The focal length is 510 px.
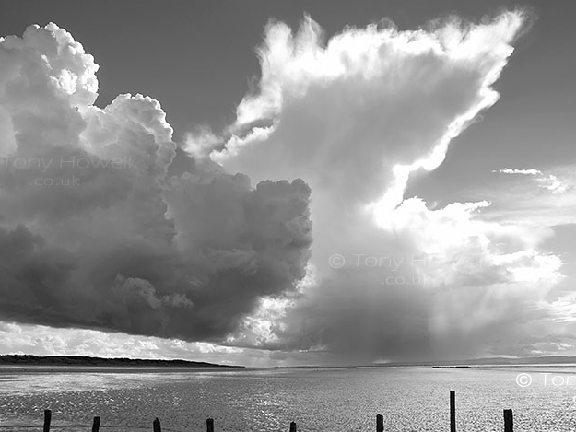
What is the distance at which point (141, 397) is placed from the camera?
175 ft

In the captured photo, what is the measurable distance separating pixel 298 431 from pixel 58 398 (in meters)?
31.4

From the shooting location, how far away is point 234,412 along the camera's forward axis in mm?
41614

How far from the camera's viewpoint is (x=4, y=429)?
29.1 meters

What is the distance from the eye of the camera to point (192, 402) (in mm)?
48620

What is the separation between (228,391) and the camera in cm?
6656

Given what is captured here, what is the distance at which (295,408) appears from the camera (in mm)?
45922

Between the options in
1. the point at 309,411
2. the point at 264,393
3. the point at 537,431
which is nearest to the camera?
the point at 537,431

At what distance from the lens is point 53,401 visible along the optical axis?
47.3 metres

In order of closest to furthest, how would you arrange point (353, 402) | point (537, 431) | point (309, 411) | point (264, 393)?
point (537, 431), point (309, 411), point (353, 402), point (264, 393)

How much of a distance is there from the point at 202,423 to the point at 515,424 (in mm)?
22637

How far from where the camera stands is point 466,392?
6956 centimetres

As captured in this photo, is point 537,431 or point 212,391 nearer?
point 537,431

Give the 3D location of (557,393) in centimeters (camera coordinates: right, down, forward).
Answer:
(3303, 2251, 6607)

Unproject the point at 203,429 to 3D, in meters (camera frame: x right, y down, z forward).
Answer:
(-5.55, 14.04, 31.77)

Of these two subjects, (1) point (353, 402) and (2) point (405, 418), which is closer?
(2) point (405, 418)

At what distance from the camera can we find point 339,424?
3618 cm

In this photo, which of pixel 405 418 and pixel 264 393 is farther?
pixel 264 393

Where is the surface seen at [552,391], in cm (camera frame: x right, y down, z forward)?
(3506, 2394, 7131)

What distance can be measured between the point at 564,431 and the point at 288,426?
18102 millimetres

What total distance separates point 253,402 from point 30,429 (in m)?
25.7

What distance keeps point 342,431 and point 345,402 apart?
19.8 meters

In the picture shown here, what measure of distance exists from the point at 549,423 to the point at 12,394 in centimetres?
5197
